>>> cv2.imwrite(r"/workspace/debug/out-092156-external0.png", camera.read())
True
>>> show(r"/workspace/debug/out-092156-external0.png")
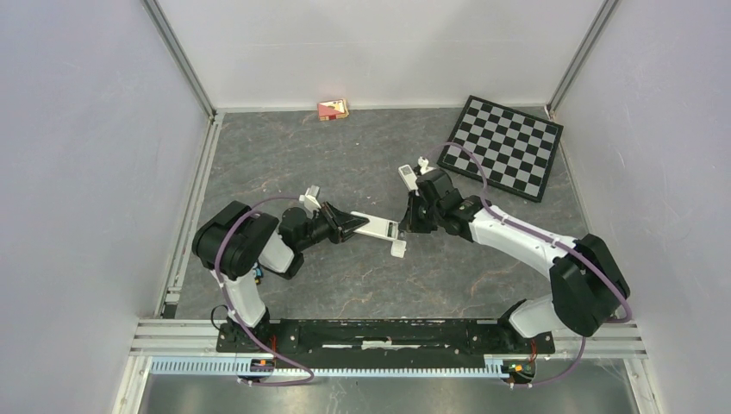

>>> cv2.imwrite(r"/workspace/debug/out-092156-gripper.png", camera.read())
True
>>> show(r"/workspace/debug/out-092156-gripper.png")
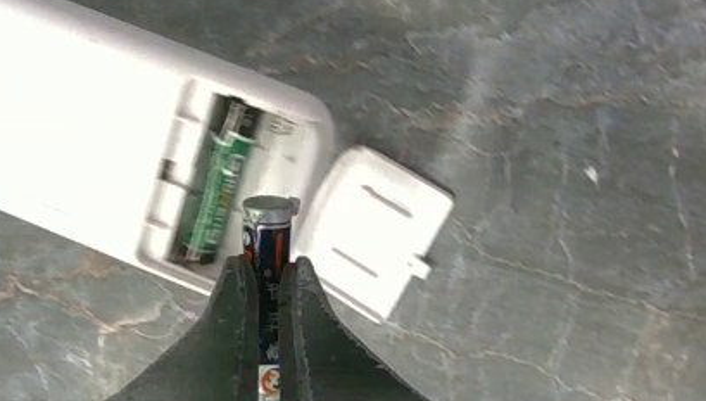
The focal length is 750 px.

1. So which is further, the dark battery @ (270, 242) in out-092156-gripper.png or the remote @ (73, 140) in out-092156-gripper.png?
remote
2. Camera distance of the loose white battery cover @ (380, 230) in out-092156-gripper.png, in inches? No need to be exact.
9
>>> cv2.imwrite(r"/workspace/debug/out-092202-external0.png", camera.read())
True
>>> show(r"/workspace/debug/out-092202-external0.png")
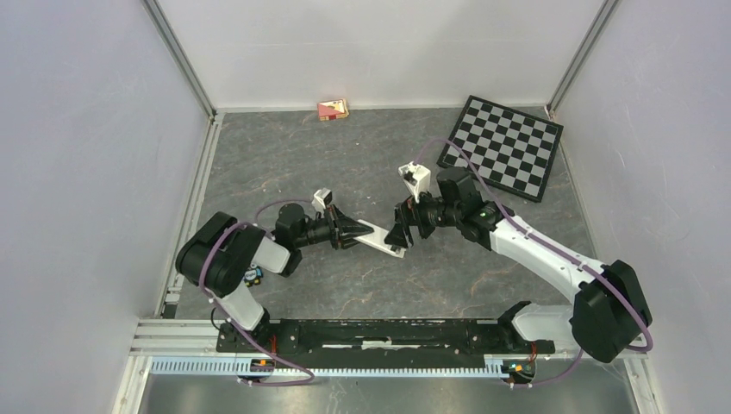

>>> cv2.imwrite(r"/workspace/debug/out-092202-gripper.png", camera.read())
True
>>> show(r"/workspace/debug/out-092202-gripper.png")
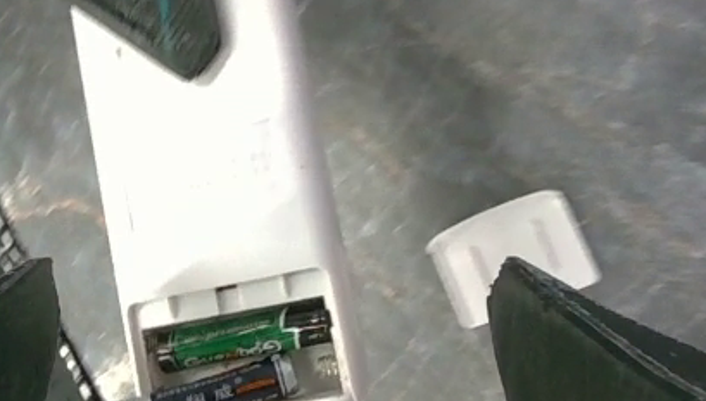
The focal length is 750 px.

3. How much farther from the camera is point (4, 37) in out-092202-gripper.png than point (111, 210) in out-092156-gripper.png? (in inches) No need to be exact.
7
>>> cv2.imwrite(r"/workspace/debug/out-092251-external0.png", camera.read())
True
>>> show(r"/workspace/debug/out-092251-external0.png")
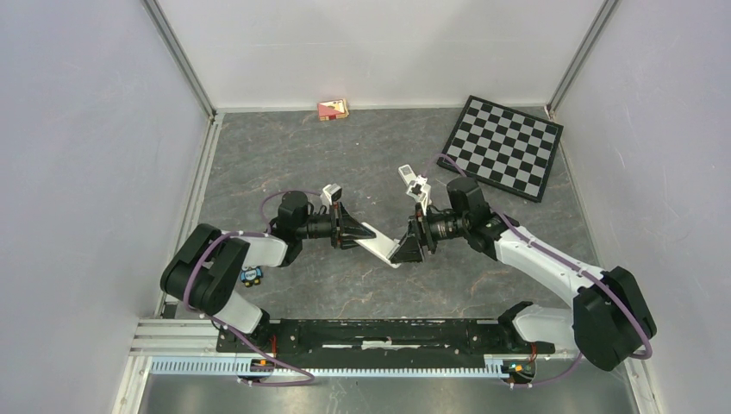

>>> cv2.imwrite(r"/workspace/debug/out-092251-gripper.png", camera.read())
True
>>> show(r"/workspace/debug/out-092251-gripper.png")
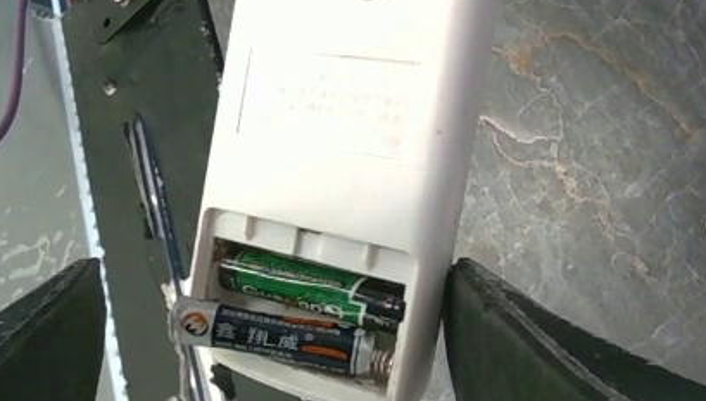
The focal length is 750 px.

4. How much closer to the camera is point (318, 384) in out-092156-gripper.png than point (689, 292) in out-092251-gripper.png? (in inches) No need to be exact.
6
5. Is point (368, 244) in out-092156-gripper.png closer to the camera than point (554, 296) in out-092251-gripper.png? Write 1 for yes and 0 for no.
1
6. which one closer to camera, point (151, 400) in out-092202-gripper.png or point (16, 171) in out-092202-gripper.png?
point (151, 400) in out-092202-gripper.png
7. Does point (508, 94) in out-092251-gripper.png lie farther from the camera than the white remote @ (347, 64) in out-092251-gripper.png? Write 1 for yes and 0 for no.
1
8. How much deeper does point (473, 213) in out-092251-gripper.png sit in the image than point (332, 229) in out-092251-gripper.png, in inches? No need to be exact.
6
